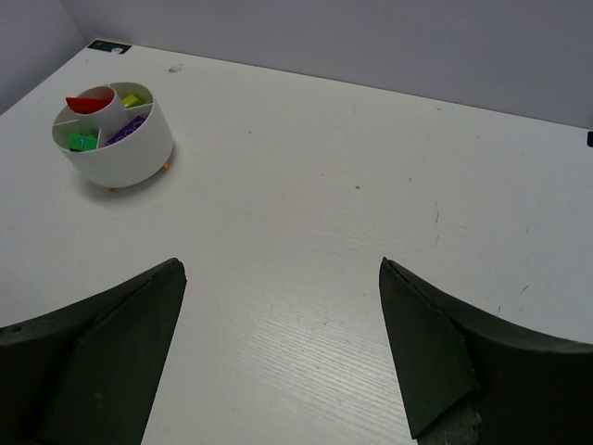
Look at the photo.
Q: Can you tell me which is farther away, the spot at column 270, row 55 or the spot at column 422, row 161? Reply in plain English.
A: Seen from the camera, of the spot at column 270, row 55 and the spot at column 422, row 161 the further one is the spot at column 270, row 55.
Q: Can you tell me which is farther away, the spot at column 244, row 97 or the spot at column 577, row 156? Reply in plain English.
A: Seen from the camera, of the spot at column 244, row 97 and the spot at column 577, row 156 the further one is the spot at column 244, row 97.
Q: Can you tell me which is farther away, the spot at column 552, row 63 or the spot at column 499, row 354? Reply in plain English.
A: Seen from the camera, of the spot at column 552, row 63 and the spot at column 499, row 354 the further one is the spot at column 552, row 63.
